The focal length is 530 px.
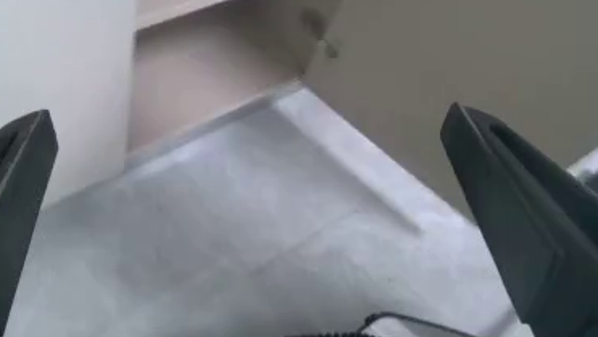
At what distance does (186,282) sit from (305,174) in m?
0.33

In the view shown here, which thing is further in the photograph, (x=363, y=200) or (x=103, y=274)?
(x=363, y=200)

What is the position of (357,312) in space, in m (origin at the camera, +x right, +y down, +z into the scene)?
(0.098, 0.252, 0.958)

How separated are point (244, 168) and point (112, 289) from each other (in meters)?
0.34

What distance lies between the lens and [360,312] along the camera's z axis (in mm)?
960

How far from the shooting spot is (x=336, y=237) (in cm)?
101.3

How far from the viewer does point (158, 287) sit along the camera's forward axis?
0.85m

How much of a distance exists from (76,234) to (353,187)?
1.767 feet

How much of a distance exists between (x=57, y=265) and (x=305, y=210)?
45.8 cm

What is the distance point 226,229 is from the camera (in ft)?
3.09

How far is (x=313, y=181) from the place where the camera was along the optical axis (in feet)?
3.46

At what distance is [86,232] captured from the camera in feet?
2.76

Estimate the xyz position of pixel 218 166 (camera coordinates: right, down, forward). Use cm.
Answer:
(-15.5, -0.3, 99.6)

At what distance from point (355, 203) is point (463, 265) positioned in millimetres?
237

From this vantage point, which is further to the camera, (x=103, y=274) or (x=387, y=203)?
(x=387, y=203)

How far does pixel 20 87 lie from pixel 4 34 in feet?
0.21

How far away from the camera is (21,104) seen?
41.8cm

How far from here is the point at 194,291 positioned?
0.87 meters

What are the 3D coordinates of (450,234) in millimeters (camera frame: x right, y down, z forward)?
(294, 130, 1103)

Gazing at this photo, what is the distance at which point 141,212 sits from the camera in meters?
0.90
